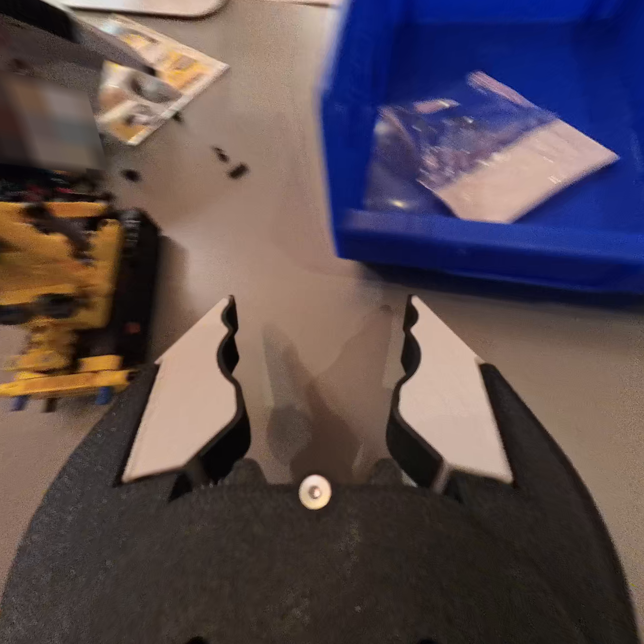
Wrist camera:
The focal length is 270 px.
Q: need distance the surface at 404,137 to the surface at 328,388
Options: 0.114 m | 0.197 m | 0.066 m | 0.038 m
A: 0.197 m
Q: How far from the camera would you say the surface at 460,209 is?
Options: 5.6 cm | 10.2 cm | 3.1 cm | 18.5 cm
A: 18.5 cm
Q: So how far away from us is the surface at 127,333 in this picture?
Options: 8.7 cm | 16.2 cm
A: 16.2 cm
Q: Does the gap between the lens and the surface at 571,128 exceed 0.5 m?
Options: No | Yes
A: No
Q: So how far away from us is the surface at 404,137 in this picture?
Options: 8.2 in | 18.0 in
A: 8.2 in
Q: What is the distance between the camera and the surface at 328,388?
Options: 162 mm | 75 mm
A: 162 mm
